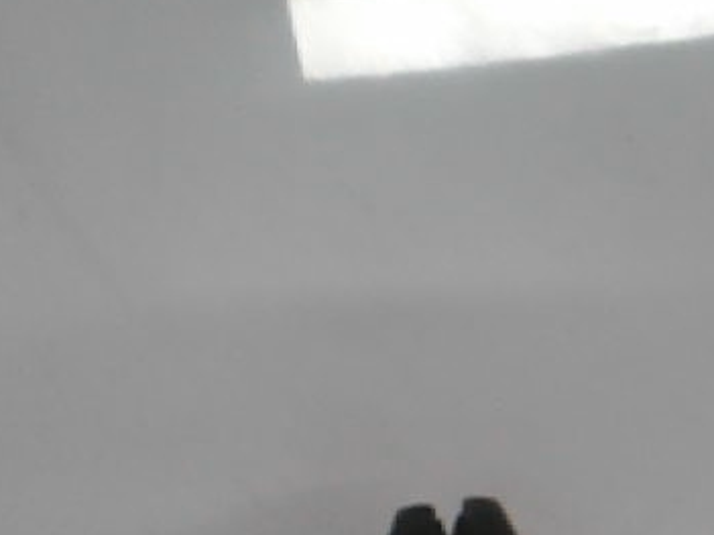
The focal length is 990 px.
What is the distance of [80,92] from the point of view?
0.18 metres

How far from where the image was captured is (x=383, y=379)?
16.5 centimetres

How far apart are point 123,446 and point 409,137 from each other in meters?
0.07

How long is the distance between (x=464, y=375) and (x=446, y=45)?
0.182 ft

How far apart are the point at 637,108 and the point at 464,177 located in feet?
0.10

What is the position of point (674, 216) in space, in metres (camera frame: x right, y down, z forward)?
(0.051, -0.008, 0.157)

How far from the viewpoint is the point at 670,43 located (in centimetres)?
16.2

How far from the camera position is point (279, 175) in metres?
0.17

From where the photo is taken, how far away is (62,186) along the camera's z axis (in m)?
0.18

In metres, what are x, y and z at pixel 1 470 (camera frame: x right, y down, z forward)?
(-0.059, 0.034, 0.173)

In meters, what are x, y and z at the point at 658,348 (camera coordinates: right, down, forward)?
(0.048, 0.013, 0.155)

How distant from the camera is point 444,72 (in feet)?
0.55

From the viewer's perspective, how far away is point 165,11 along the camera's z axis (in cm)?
17.9

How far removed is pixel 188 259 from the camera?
0.17 metres

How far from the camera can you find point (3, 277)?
178mm

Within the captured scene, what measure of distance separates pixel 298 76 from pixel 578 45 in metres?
0.05
